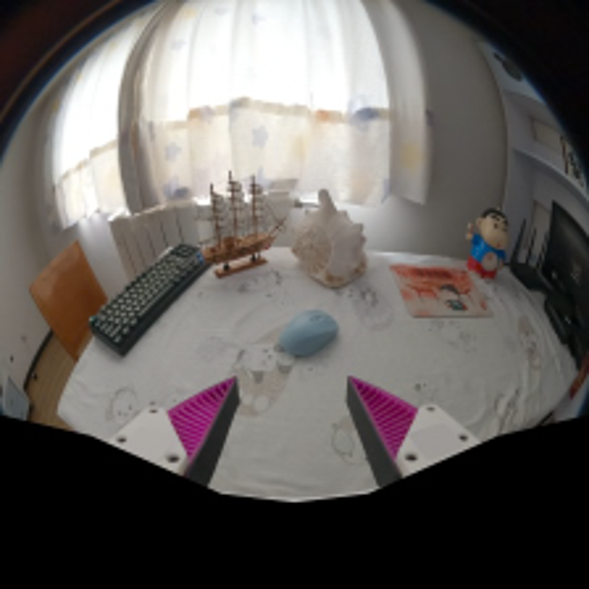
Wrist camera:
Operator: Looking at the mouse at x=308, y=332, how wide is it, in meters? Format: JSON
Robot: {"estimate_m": 0.083}
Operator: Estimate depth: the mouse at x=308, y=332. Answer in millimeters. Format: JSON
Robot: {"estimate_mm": 342}
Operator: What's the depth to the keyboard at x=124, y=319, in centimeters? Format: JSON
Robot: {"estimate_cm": 33.8}
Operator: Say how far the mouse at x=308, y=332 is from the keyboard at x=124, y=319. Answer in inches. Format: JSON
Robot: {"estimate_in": 13.2}
